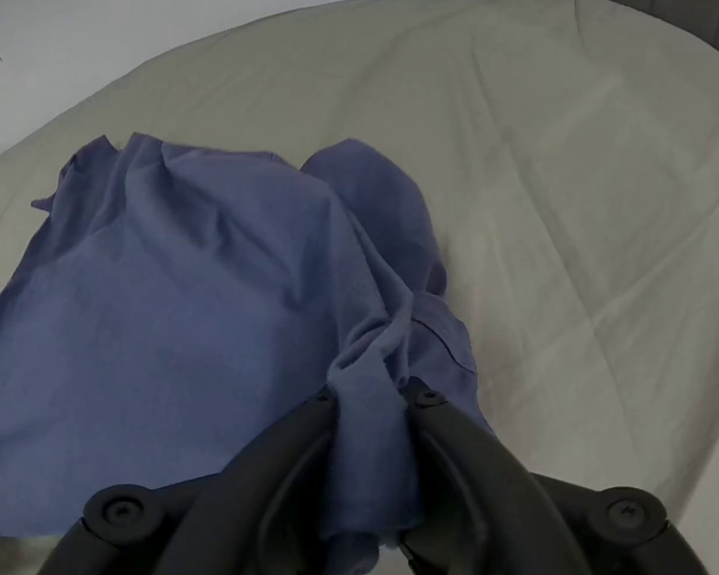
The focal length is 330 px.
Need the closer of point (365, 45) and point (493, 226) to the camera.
point (493, 226)
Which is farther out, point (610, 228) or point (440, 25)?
point (440, 25)
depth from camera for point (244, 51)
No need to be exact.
16 inches
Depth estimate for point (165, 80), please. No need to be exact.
16 inches
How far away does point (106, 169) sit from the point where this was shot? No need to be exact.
9 inches
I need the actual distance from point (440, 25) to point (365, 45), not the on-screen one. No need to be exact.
4 inches
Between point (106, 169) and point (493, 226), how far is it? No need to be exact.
12 inches
